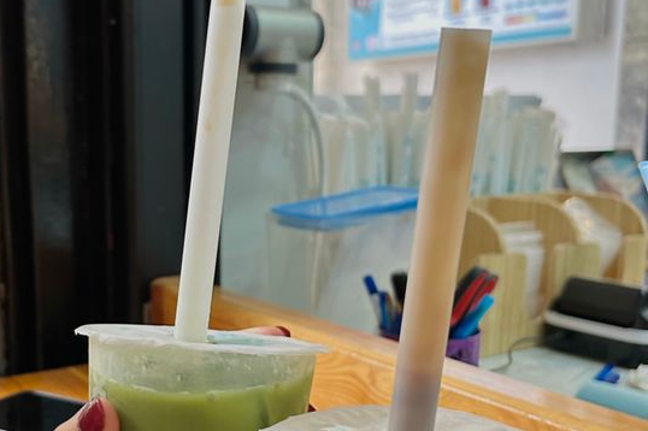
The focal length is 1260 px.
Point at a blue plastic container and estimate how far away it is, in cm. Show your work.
Position in the image: (340, 251)
Endpoints: (270, 297), (416, 200)
Apparent span = √((416 - 270)² + (297 - 200)²) = 175 px
Physical span ≈ 13.5 cm
Distance from the camera = focal length · physical span / apparent span = 1260 · 13.5 / 175 = 97.2 cm
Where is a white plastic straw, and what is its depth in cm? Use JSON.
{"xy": [436, 242], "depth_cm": 33.3}
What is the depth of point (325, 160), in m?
1.014
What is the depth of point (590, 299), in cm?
83.1
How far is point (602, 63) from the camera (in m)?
1.340
